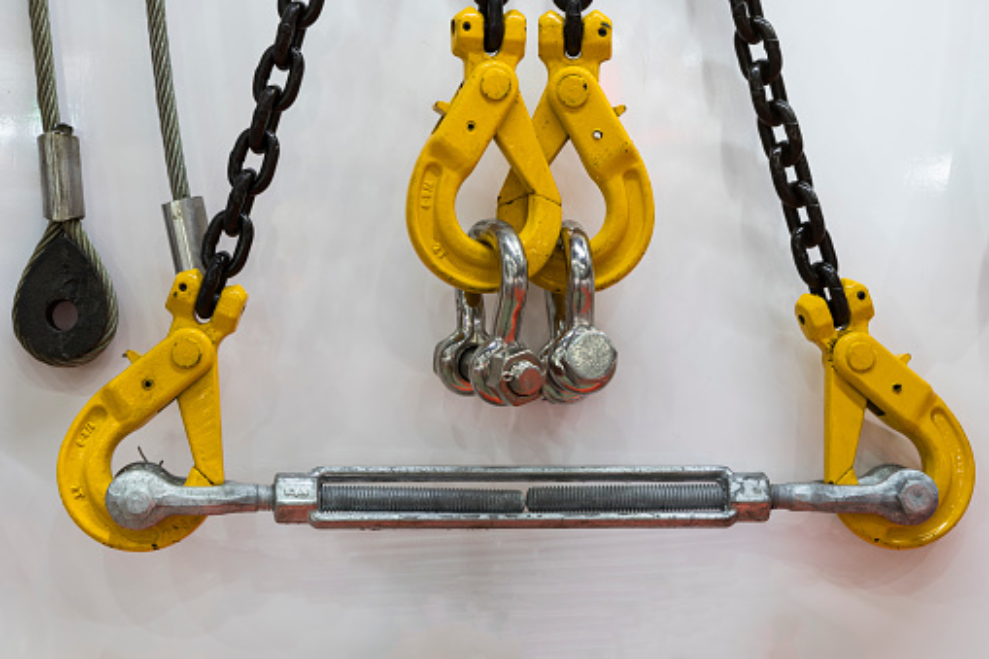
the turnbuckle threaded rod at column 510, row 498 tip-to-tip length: 65cm.
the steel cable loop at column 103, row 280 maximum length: 12cm.
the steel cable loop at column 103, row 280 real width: 8cm.
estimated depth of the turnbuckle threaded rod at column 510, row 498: 119cm.
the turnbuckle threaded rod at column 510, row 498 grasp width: 5cm.
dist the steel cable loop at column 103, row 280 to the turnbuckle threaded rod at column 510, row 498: 38cm.
